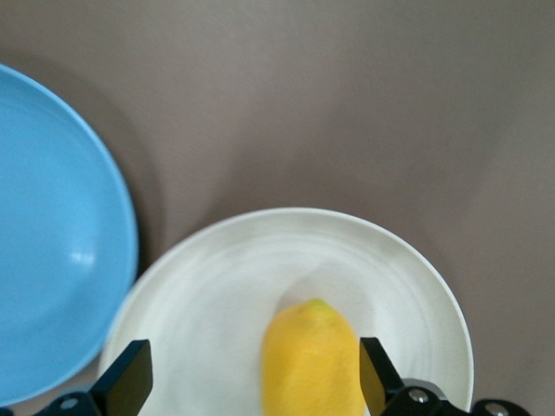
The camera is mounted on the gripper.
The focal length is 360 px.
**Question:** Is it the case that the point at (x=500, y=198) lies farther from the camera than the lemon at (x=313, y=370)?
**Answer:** Yep

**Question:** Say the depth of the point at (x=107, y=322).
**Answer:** ~20.0 cm

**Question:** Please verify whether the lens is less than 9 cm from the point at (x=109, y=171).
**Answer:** Nope

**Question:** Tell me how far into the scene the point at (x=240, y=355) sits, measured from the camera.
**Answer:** ~23.3 cm

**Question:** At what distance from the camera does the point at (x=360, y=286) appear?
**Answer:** ~22.2 cm

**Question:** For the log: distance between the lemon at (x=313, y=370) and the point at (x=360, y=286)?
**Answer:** ~6.0 cm

